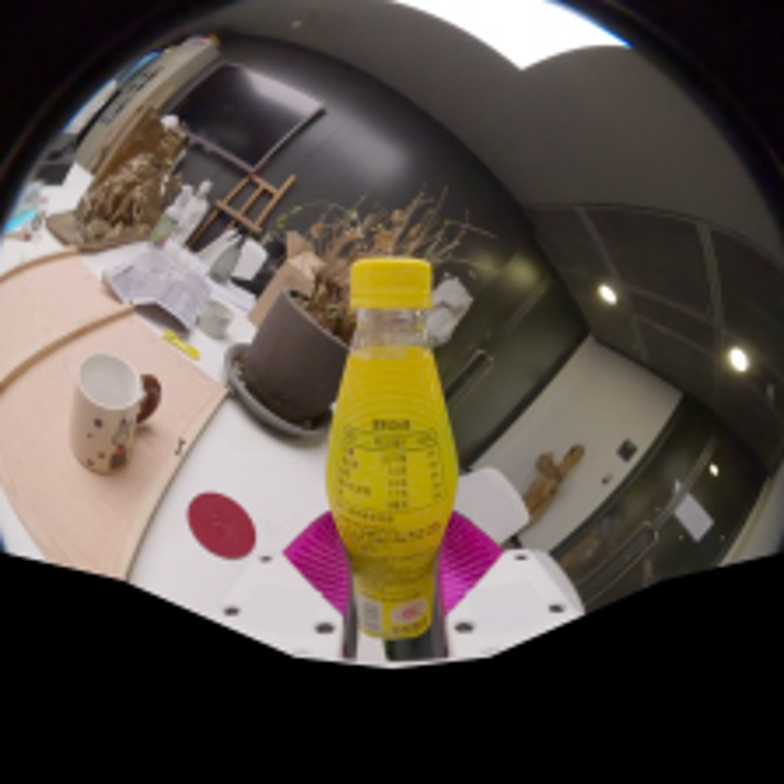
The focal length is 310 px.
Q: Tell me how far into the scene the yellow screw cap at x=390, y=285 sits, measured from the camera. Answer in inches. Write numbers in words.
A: four inches
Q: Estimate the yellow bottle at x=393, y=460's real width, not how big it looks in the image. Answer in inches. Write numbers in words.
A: two inches
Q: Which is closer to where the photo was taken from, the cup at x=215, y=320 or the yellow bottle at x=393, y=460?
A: the yellow bottle
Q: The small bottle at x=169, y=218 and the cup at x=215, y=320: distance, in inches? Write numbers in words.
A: eighteen inches
